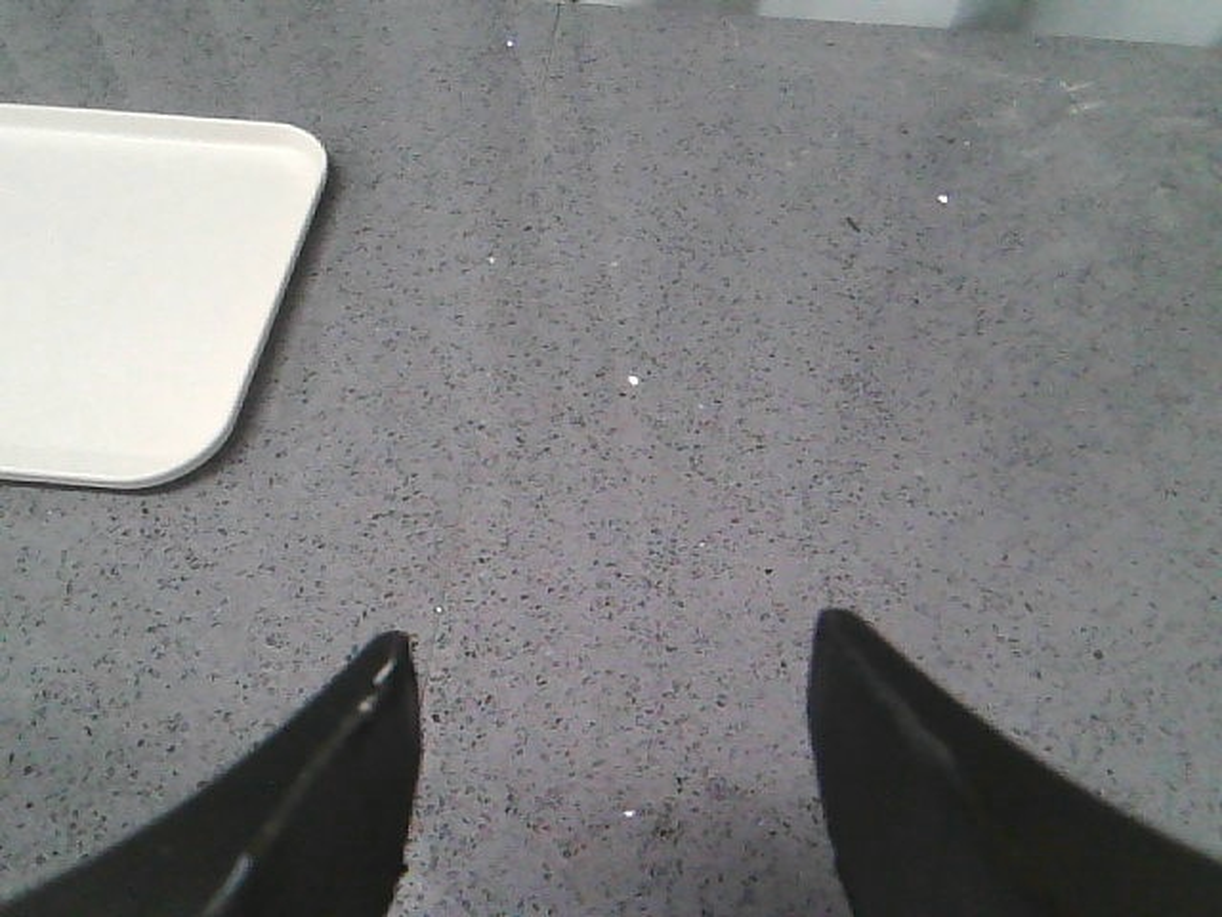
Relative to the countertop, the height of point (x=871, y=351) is 0 millimetres.
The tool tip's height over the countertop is 194 millimetres.
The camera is 306 millimetres above the countertop.
